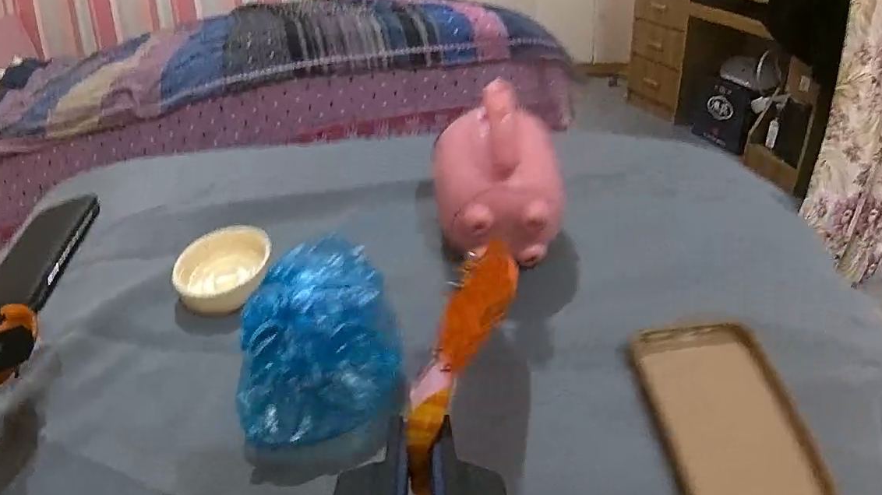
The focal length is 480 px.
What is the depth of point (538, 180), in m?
0.238
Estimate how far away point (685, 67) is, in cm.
176.6
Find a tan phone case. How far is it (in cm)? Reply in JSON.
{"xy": [758, 486], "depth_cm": 14.9}
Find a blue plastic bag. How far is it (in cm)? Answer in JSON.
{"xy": [321, 342], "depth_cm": 18.1}
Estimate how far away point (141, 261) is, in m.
0.295
